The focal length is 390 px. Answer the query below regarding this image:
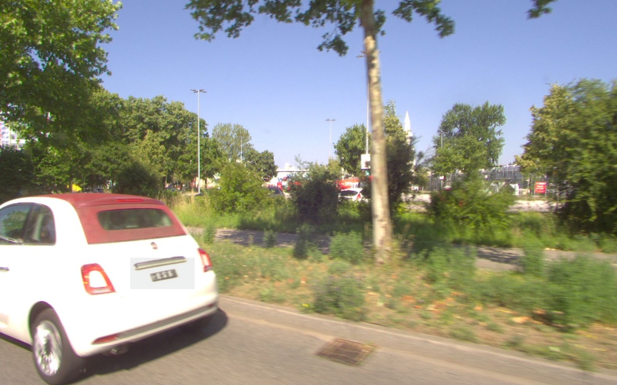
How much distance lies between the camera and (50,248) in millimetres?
3211

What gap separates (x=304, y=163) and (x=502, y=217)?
7.50 meters

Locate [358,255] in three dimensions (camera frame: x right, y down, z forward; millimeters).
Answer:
(916, 1105, 7055)

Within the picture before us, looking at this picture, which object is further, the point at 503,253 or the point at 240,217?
the point at 240,217

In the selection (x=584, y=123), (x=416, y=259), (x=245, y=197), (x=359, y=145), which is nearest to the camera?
(x=416, y=259)

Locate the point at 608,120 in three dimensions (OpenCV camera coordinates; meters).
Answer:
(7.55, -1.76, 9.88)

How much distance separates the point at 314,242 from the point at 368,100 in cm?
354

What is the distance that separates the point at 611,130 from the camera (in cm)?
955

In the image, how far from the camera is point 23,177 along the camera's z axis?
28.1 meters

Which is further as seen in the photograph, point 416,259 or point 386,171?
point 416,259

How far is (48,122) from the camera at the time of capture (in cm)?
1343

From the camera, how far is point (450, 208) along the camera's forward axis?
12235mm

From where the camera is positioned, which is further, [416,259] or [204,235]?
[416,259]

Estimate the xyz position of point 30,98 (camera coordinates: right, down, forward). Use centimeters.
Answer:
(-904, -295, 1238)

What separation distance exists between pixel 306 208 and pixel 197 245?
37.2 ft

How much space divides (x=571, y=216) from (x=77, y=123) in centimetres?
1700

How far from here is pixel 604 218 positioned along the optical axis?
10.0 meters

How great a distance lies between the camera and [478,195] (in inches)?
459

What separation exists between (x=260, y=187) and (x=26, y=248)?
601 inches

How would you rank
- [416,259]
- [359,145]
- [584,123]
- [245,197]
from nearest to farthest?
1. [416,259]
2. [584,123]
3. [245,197]
4. [359,145]

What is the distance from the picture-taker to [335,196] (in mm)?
15129

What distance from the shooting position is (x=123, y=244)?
2998mm

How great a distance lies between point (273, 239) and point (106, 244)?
674 cm
